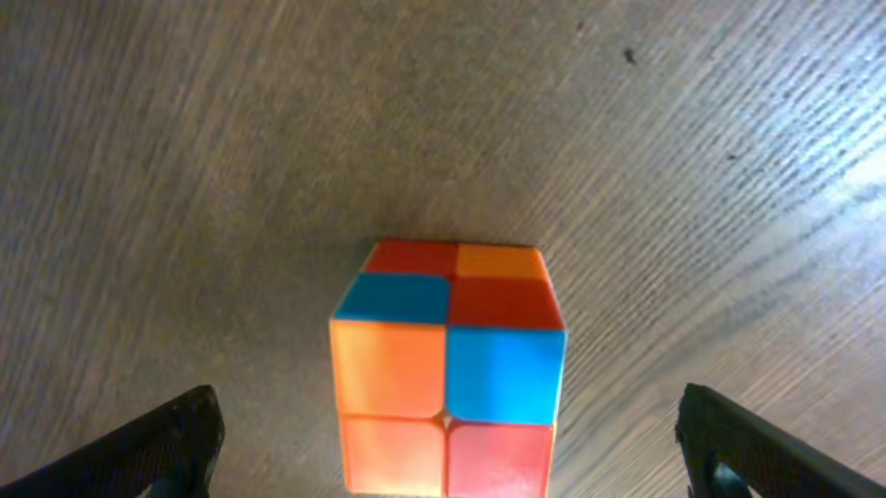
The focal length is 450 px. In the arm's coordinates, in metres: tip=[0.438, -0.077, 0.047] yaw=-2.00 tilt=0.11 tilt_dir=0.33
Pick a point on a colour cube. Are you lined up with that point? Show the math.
Colour cube: at (447, 331)
Going straight down, the gripper lands at: (439, 398)
Offset right in the picture ~ 0.001 m
Offset up in the picture ~ 0.017 m
Picture right, in the arm's axes = (cos(yaw), sin(yaw)) = (cos(-2.00), sin(-2.00)) = (-0.416, -0.909)
Picture up, in the arm's axes = (-sin(yaw), cos(yaw)) = (0.909, -0.416)
Move = offset right * picture right + offset up * picture up = 0.001 * (-0.416, -0.909) + 0.017 * (0.909, -0.416) = (0.015, -0.008) m
Target = tip + move = (0.438, -0.077) + (0.015, -0.008) = (0.453, -0.085) m
Length of the move = sqrt(0.015**2 + (-0.008)**2) = 0.017 m
Lined up (within 0.02 m)? 0.017 < 0.02, so yes
